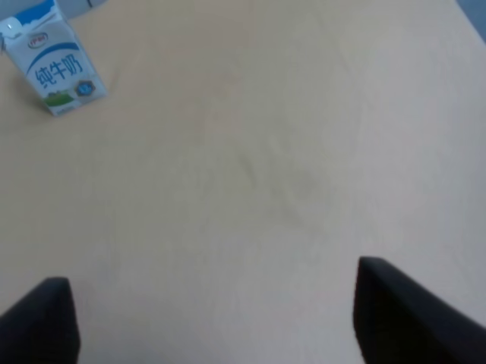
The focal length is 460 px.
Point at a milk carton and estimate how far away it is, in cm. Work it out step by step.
Position in the image: (55, 64)
Opposite edges: (24, 74), (80, 42)
Apparent size = √((80 - 24)² + (74 - 42)²) = 64 px
Actual size ≈ 6.3 cm
Depth = focal length · actual size / apparent size = 460 · 6.3 / 64 = 45.3 cm
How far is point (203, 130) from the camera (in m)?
0.475
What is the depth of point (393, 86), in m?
0.471
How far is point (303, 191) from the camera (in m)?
0.426
